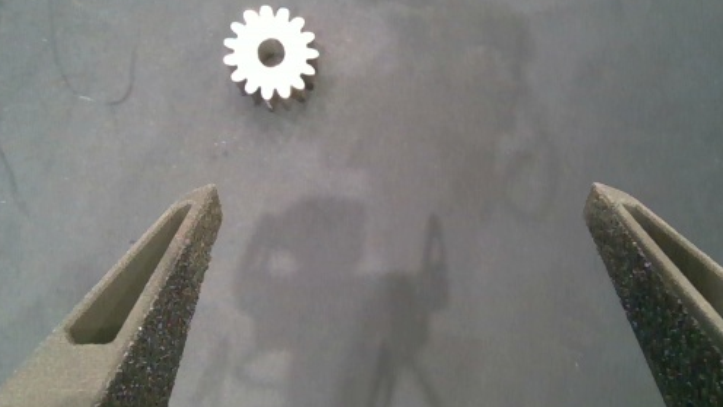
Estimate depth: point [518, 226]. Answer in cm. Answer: That's 29.8 cm.
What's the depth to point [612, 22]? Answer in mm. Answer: I'd say 302 mm.
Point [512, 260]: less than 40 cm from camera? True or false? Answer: true
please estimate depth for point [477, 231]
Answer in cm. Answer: I'd estimate 29.6 cm.
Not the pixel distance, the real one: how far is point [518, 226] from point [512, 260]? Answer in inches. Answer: I get 0.8 in.
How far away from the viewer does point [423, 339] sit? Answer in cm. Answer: Point [423, 339] sits about 29.4 cm away.
